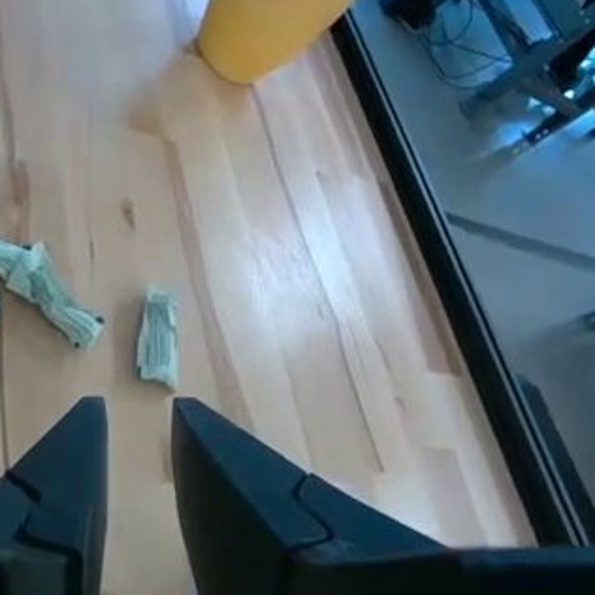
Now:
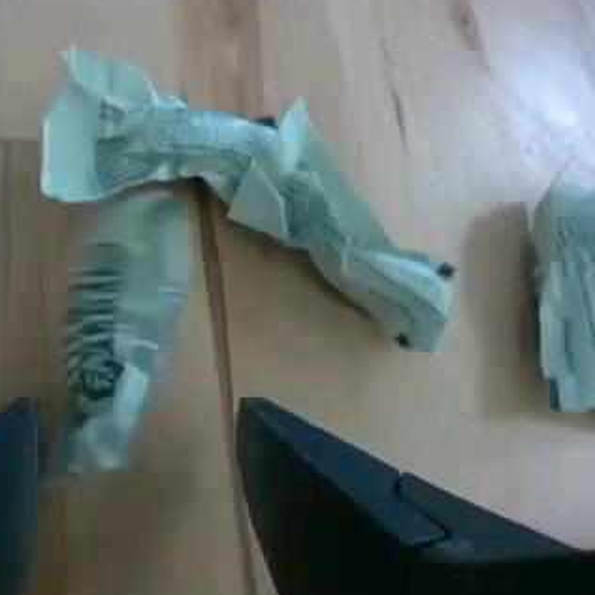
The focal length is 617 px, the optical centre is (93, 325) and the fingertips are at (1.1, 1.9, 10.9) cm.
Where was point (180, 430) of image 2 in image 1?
out of view
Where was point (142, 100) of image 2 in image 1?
out of view
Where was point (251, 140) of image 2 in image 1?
[18, 255]
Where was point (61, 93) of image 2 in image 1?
out of view
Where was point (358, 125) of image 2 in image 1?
[70, 254]
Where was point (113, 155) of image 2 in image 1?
out of view
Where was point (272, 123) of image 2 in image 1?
[28, 248]
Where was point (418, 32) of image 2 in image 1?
[105, 216]
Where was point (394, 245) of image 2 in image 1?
[76, 305]
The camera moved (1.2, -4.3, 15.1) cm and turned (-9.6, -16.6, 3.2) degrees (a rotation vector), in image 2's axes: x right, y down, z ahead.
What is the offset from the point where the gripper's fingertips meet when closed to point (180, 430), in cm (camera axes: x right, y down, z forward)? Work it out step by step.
Match in image 1: out of view, so can't triangulate
Depth by eye ≈ 11.3 cm
Right of the camera = (x − centre x) × depth ÷ focal length = (180 − 93) × 11.3 ÷ 617 = 1.6 cm
Down from the camera = (y − centre y) × depth ÷ focal length = (430 − 325) × 11.3 ÷ 617 = 1.9 cm
Offset = (right, down, depth) − fingertips = (1.6, 1.9, 11.3) − (1.1, 1.9, 10.9) = (0.5, 0.0, 0.4) cm
Between the fingers? yes
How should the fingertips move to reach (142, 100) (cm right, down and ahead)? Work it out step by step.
Match in image 1: out of view, so can't triangulate
Depth by eye ≈ 11.7 cm
Right of the camera = (x − centre x) × depth ÷ focal length = (142 − 93) × 11.7 ÷ 617 = 0.9 cm
Down from the camera = (y − centre y) × depth ÷ focal length = (100 − 325) × 11.7 ÷ 617 = -4.3 cm
Offset = (right, down, depth) − fingertips = (0.9, -4.3, 11.7) − (1.1, 1.9, 10.9) = (-0.2, -6.2, 0.8) cm
Between the fingers? no
